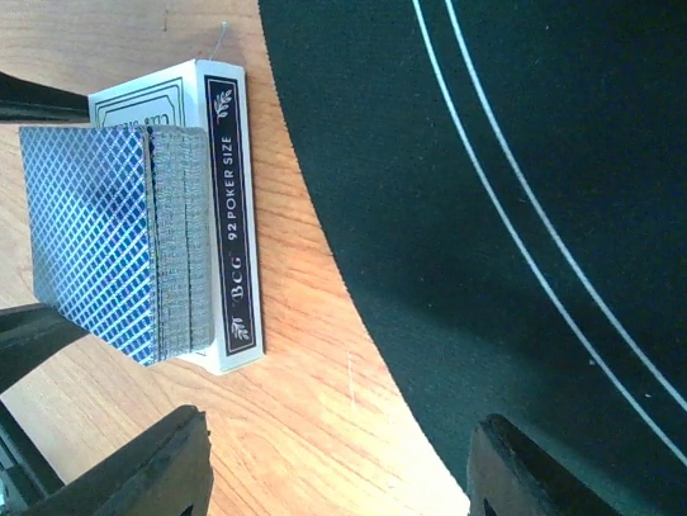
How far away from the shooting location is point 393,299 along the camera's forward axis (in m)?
0.123

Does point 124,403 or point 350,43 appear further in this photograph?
point 124,403

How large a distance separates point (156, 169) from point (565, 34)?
3.84 inches

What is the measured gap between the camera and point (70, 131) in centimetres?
14.4

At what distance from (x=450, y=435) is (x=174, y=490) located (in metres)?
0.067

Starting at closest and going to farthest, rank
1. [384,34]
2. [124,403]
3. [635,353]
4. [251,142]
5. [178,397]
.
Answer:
1. [635,353]
2. [384,34]
3. [251,142]
4. [178,397]
5. [124,403]

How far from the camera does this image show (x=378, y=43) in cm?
11.5

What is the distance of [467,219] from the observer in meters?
0.107

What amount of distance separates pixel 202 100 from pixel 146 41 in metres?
0.065

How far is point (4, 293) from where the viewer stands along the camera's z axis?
0.320 m

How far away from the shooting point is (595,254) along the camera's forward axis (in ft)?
0.302

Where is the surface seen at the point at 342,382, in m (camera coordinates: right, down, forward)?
(0.000, 0.035, 0.140)

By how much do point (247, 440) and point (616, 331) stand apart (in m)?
0.128

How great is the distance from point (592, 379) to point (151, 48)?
0.565 feet

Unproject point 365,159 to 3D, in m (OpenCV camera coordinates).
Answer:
(0.005, -0.024, 0.122)

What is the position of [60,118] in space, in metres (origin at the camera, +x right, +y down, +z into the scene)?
(-0.096, -0.047, 0.166)

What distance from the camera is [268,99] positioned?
0.142 metres

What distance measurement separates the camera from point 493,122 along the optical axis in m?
0.100

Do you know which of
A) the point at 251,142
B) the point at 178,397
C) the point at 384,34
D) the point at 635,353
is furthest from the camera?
the point at 178,397

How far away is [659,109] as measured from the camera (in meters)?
0.082

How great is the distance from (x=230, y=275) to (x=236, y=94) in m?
0.052

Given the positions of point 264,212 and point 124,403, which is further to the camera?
point 124,403
